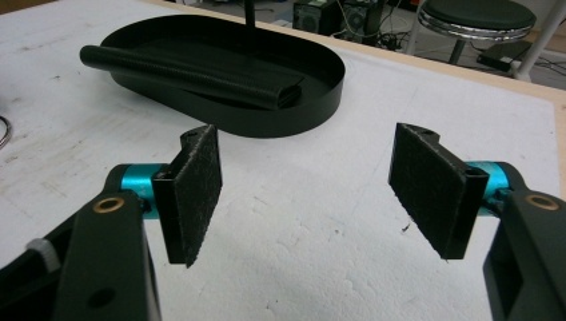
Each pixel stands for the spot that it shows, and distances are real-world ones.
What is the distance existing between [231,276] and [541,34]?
180.8 centimetres

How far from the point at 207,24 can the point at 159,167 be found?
363 millimetres

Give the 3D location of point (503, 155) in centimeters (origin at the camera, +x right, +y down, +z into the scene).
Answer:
(17.8, -0.4, 23.0)

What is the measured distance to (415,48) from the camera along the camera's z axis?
1.79m

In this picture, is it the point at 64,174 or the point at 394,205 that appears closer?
the point at 394,205

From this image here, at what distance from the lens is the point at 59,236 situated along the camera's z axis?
0.228 feet

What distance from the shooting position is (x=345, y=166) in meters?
0.22

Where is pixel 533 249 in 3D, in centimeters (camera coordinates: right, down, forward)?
(5.0, 1.8, 5.7)

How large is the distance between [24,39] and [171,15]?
0.23 metres

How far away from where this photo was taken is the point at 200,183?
0.10m

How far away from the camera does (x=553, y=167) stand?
0.22 m

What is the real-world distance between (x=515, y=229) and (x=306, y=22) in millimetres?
1636

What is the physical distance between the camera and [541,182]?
0.21 m

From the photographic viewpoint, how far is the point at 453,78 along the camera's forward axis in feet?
1.07

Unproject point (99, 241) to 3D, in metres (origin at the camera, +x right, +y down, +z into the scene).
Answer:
(-0.038, 0.017, 0.060)

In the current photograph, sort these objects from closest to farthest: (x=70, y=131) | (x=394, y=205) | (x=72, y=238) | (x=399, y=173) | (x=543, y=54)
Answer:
(x=72, y=238) < (x=399, y=173) < (x=394, y=205) < (x=70, y=131) < (x=543, y=54)

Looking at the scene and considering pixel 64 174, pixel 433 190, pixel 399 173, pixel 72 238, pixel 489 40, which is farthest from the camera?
pixel 489 40

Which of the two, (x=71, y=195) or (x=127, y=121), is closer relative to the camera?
(x=71, y=195)

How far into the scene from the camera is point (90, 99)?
11.85 inches

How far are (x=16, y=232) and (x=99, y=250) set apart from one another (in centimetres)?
18.8

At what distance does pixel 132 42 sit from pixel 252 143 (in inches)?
10.22

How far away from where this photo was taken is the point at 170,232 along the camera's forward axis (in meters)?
0.08

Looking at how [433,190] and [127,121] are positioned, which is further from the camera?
[127,121]
